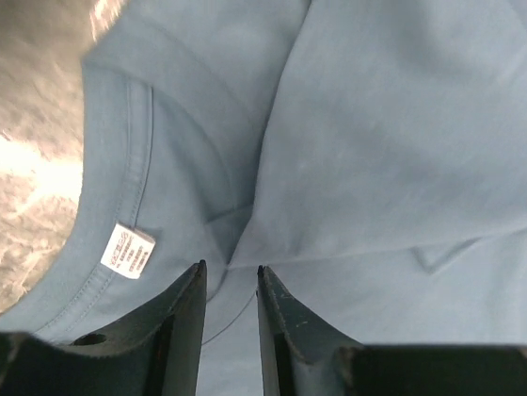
Q1. Are my finger tips less than 9 inches off from the cloth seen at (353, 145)? (yes/no)
A1. Yes

Q2. sideways offset the white label vs gripper
Give it in inches. Tell me briefly.
A2. 2.1 inches left.

Q3. Along the direction of approach, how far does the white label lie ahead of the tips in inches? Tell me briefly.
A3. 1.2 inches along the approach axis.

